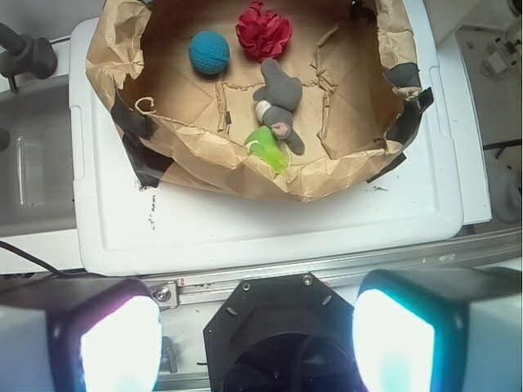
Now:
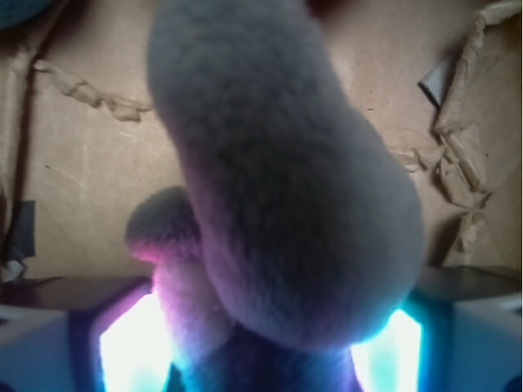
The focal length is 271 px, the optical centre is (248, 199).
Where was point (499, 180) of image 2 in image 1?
[338, 81]
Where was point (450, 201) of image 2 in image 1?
[324, 90]
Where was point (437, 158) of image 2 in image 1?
[318, 81]
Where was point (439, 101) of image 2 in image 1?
[315, 66]
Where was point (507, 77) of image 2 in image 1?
[336, 52]
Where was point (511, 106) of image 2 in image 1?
[338, 60]
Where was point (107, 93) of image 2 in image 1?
[235, 85]
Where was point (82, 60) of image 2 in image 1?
[229, 79]
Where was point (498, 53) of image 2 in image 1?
[332, 47]
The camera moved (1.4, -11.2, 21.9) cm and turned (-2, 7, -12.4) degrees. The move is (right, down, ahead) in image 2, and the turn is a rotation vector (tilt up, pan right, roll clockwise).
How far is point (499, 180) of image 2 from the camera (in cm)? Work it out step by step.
In image 1: (338, 81)
Lens distortion: too large to triangulate
Depth ≈ 7.3 cm
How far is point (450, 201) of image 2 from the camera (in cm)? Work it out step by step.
In image 1: (324, 90)
Lens distortion: too large to triangulate
Depth ≈ 7.4 cm
